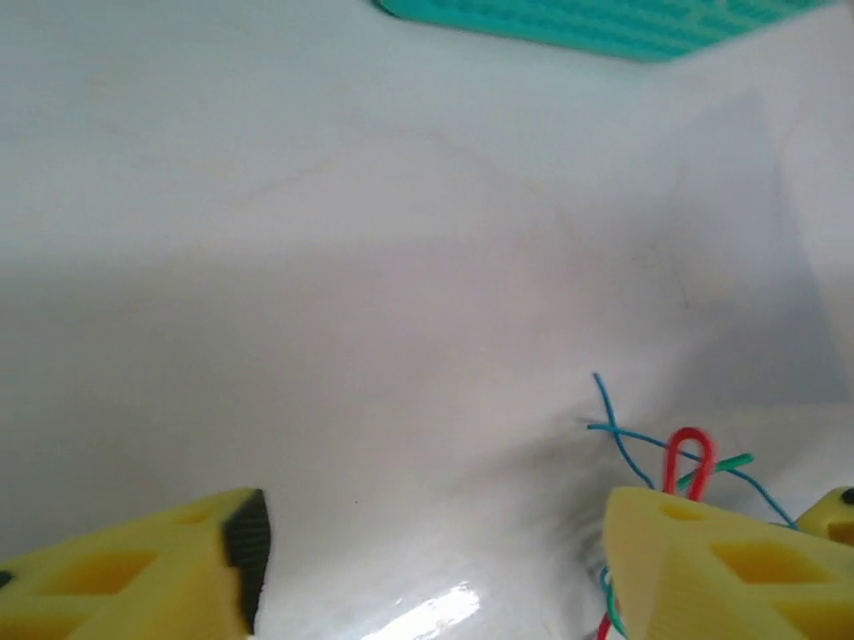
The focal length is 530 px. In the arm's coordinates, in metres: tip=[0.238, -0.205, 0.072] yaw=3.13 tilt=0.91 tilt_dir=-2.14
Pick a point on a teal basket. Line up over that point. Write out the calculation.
Teal basket: pixel (638, 30)
Where the gripper would land: (314, 501)
Offset right in the image ≈ 0.119 m
Offset up in the image ≈ 0.187 m
Image right, in the arm's axes = (cos(yaw), sin(yaw)) = (cos(3.13), sin(3.13)) = (-1.000, 0.012)
Image up, in the arm's axes = (-sin(yaw), cos(yaw)) = (-0.012, -1.000)
Move = offset right · image right + offset up · image up = 0.119 · (-1.000, 0.012) + 0.187 · (-0.012, -1.000) = (-0.121, -0.186) m
Target = tip + move = (0.238, -0.205) + (-0.121, -0.186) = (0.117, -0.391) m
Distance to move = √((-0.121)² + (-0.186)²) = 0.222 m
Already lined up (within 0.02 m)? 0.222 ≥ 0.02, so no
